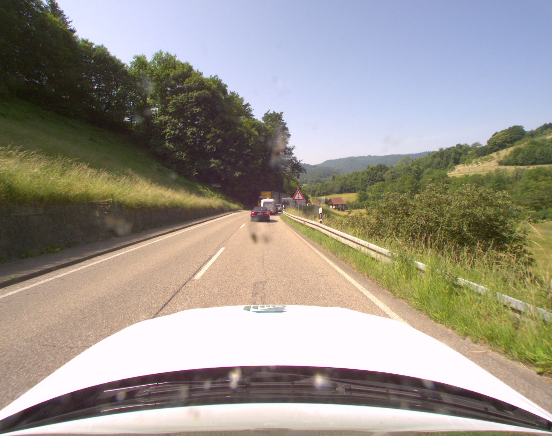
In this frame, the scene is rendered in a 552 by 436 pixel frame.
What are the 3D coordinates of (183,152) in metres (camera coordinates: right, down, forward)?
(-18.77, -13.00, 51.90)

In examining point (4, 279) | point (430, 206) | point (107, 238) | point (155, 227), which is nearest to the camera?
point (4, 279)

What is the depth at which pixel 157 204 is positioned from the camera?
1711 centimetres

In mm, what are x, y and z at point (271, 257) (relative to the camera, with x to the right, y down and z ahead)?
(-148, 1111, 7733)

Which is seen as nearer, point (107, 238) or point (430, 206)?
point (107, 238)

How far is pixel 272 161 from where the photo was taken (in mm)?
62755

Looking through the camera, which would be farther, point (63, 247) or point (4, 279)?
point (63, 247)

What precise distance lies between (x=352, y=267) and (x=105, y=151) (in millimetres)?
44638

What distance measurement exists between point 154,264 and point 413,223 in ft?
32.2

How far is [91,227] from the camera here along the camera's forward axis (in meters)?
10.3

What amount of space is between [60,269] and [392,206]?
1265cm

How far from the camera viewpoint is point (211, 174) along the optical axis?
66568 mm

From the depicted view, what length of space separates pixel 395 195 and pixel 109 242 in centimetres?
1234

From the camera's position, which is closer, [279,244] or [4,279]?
[4,279]

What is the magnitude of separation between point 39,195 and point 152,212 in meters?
8.41

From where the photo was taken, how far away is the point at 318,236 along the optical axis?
10.4 m

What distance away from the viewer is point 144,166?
45.1 m

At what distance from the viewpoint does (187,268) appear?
6430mm

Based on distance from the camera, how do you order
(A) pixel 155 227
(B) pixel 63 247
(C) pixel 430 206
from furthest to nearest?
(A) pixel 155 227, (C) pixel 430 206, (B) pixel 63 247

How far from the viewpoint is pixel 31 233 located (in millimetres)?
7522

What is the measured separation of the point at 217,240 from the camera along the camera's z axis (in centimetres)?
1132

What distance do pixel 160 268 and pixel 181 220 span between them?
15.7m

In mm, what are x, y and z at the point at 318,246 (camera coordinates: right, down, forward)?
(1520, 995, 9889)
